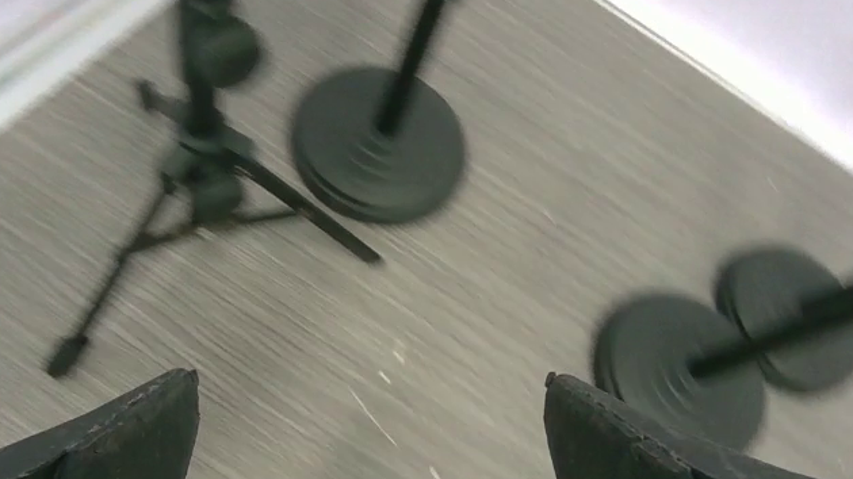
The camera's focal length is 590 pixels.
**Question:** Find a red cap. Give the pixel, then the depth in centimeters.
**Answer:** Red cap not found

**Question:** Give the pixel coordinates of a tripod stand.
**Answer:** (199, 194)

